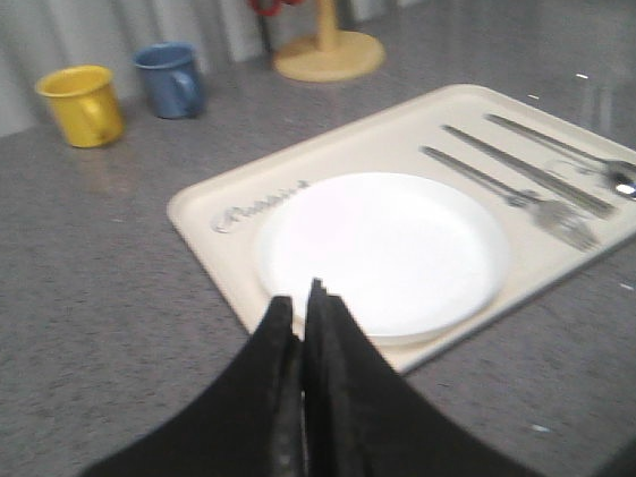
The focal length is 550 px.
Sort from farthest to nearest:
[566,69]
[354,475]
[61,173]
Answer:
[566,69] > [61,173] > [354,475]

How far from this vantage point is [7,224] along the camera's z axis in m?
0.518

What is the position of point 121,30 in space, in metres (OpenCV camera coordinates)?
(-0.246, -0.261, 0.685)

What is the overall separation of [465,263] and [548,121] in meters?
0.233

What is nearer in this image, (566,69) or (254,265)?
(254,265)

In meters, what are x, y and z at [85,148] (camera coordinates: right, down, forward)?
(-0.261, -0.100, 0.618)

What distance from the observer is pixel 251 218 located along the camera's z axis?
48.5 centimetres

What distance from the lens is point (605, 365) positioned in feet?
1.114

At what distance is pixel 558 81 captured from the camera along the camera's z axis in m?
0.628

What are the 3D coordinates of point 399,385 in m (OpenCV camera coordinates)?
(0.012, 0.022, 0.083)

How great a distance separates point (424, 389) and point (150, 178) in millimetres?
353

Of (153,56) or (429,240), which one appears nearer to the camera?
(429,240)

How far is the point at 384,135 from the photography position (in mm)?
573

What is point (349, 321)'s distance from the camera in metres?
0.107

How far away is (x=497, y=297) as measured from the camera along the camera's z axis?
38.4cm

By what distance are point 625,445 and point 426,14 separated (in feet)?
2.318

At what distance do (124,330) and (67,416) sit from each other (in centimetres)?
6.9

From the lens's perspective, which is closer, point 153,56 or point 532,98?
point 532,98

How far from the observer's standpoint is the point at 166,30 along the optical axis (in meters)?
0.714

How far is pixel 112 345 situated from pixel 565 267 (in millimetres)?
319

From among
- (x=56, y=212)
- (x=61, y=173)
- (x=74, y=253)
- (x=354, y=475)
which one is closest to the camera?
(x=354, y=475)

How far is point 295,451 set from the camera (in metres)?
0.072

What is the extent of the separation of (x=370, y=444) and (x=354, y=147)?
0.509 meters
